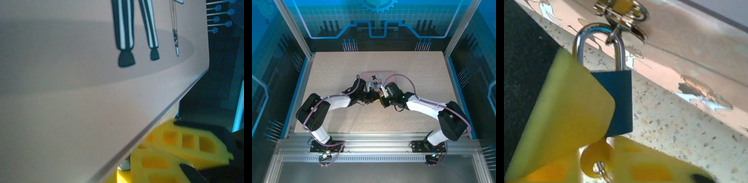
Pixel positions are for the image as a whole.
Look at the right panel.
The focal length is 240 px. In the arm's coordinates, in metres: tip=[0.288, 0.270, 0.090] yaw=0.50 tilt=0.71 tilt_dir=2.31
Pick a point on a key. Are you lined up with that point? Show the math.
Key: pixel (594, 157)
Spot straight below the gripper: (596, 148)
Error right in the image: about -0.001 m
Error up in the image: about -0.003 m
Image right, in the arm's axes = (cos(yaw), sin(yaw)) = (cos(0.50), sin(0.50)) = (0.878, 0.479)
Image up, in the arm's axes = (-sin(yaw), cos(yaw)) = (-0.479, 0.878)
Move = error right * image right + error up * image up = -0.001 * (0.878, 0.479) + (-0.003) * (-0.479, 0.878) = (0.001, -0.003) m
Goal = tip + move = (0.288, 0.270) + (0.001, -0.003) = (0.289, 0.267) m
Distance to move = sqrt(0.001^2 + (-0.003)^2) = 0.003 m
Lined up (within 0.02 m)? 0.003 < 0.02, so yes
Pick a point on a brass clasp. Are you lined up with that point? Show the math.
Brass clasp: pixel (616, 7)
Spot straight below the gripper: (596, 148)
Error right in the image: about 0.012 m
Error up in the image: about 0.048 m
Image right, in the arm's axes = (cos(yaw), sin(yaw)) = (cos(0.50), sin(0.50)) = (0.878, 0.479)
Image up, in the arm's axes = (-sin(yaw), cos(yaw)) = (-0.479, 0.878)
Move = error right * image right + error up * image up = 0.012 * (0.878, 0.479) + 0.048 * (-0.479, 0.878) = (-0.012, 0.048) m
Goal = tip + move = (0.288, 0.270) + (-0.012, 0.048) = (0.276, 0.318) m
Distance to move = sqrt((-0.012)^2 + 0.048^2) = 0.049 m
Lined up (within 0.02 m)? 0.049 >= 0.02, so no
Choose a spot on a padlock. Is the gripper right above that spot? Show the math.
Padlock: pixel (617, 94)
Spot straight below the gripper: (596, 148)
Error right in the image: about 0.010 m
Error up in the image: about 0.020 m
Image right, in the arm's axes = (cos(yaw), sin(yaw)) = (cos(0.50), sin(0.50)) = (0.878, 0.479)
Image up, in the arm's axes = (-sin(yaw), cos(yaw)) = (-0.479, 0.878)
Move = error right * image right + error up * image up = 0.010 * (0.878, 0.479) + 0.020 * (-0.479, 0.878) = (-0.001, 0.022) m
Goal = tip + move = (0.288, 0.270) + (-0.001, 0.022) = (0.287, 0.292) m
Distance to move = sqrt((-0.001)^2 + 0.022^2) = 0.022 m
Lined up (within 0.02 m)? 0.022 >= 0.02, so no
